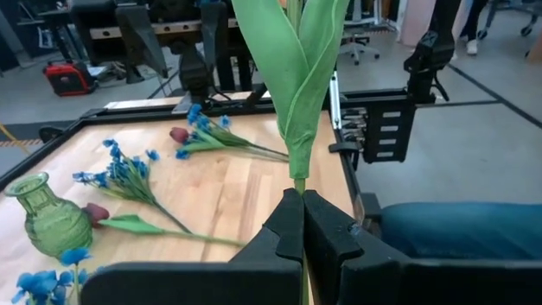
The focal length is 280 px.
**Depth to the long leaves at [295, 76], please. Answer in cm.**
10.6

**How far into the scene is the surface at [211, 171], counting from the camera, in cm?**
58.7

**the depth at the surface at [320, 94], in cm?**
10.8

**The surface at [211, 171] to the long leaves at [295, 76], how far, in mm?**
505

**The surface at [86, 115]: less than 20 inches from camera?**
no

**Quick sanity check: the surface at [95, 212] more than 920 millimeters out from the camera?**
no

